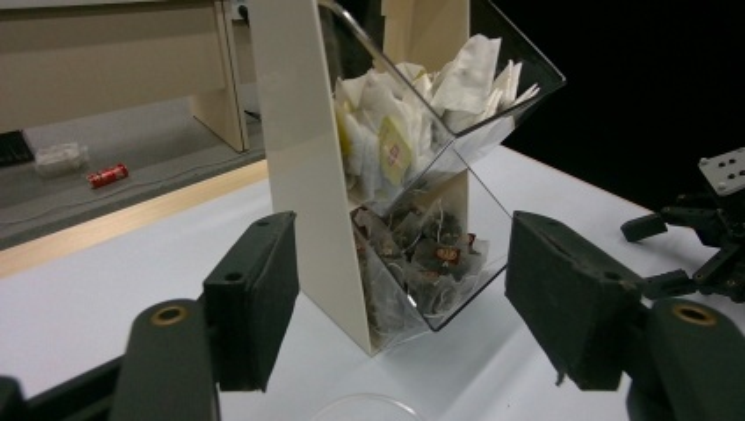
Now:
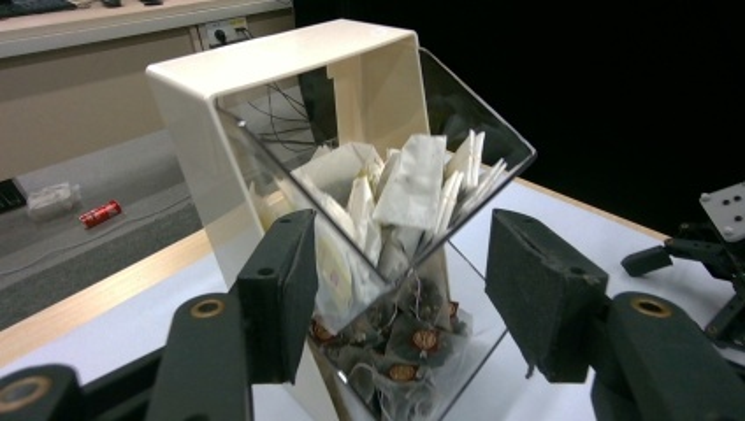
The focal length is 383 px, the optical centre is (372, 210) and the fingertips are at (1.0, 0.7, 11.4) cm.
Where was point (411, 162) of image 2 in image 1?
[468, 58]
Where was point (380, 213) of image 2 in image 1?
[438, 101]
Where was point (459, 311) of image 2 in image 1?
[476, 241]
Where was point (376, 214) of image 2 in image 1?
[434, 102]
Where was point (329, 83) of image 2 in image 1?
[382, 20]
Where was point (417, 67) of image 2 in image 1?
[466, 3]
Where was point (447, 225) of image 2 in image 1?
[491, 116]
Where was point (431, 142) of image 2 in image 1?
[487, 43]
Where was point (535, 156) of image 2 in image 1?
[564, 83]
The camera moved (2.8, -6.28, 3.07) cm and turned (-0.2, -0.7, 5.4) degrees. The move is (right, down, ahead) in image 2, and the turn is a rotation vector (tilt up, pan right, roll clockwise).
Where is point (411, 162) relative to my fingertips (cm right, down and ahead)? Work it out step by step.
Same point in image 1: (468, 58)
Lens distortion: small
With the camera's turn undone = (468, 58) rotated by (0.2, 0.7, -5.4) degrees = (458, 47)
Shift in y = 47 - 162 = -115 px
Pixels from centre = 47 - 210 = -163 px
Depth = (focal length * move down - pixels from centre * move ahead) / shift = (383 * (-6.28) - (-163) * 3.07) / (-115) = (-2405.24 - (-500.41)) / (-115) = -1904.83 / (-115) = 16.6 cm
Right of the camera = (x - centre x) * depth / focal length = (411 - 372) * 16.6 / 383 = 1.7 cm
Down from the camera = (y - centre y) * depth / focal length = (162 - 210) * 16.6 / 383 = -2.1 cm
From the fingertips = (right, down, depth) - fingertips = (1.7, -2.1, 16.6) - (1.0, 0.7, 11.4) = (0.7, -2.8, 5.2) cm
Between the fingers? no
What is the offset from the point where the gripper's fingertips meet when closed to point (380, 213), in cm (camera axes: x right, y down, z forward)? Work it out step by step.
Same point in image 1: (438, 101)
Lens distortion: small
With the camera's turn undone = (438, 101) rotated by (0.2, 0.7, -5.4) degrees = (432, 93)
Shift in y = 93 - 213 = -120 px
Pixels from centre = 93 - 210 = -117 px
Depth = (focal length * move down - pixels from centre * move ahead) / shift = (383 * (-6.28) - (-117) * 3.07) / (-120) = (-2405.24 - (-359.19)) / (-120) = -2046.05 / (-120) = 17.1 cm
Right of the camera = (x - centre x) * depth / focal length = (380 - 372) * 17.1 / 383 = 0.4 cm
Down from the camera = (y - centre y) * depth / focal length = (213 - 210) * 17.1 / 383 = 0.1 cm
From the fingertips = (right, down, depth) - fingertips = (0.4, 0.1, 17.1) - (1.0, 0.7, 11.4) = (-0.6, -0.6, 5.7) cm
Between the fingers? no
